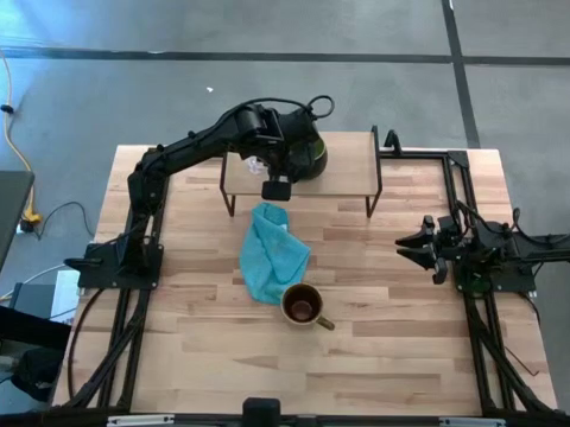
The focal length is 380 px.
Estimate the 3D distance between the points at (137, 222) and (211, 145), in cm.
27.3
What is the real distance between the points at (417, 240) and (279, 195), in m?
0.347
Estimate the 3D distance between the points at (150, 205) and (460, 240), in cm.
63.6
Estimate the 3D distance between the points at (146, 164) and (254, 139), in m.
0.203
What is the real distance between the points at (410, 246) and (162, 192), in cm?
57.0
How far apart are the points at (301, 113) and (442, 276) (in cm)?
45.4
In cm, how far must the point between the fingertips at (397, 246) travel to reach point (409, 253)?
3.4
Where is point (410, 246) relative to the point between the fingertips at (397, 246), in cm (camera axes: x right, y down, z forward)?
3.6, 0.2, 1.9
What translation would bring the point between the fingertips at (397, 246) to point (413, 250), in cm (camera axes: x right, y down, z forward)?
3.1, 0.8, -2.7
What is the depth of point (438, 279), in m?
0.812
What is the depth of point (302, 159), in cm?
78.6
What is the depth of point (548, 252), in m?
0.857
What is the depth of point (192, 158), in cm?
67.5
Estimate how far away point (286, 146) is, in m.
0.782
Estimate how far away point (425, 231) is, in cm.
88.1
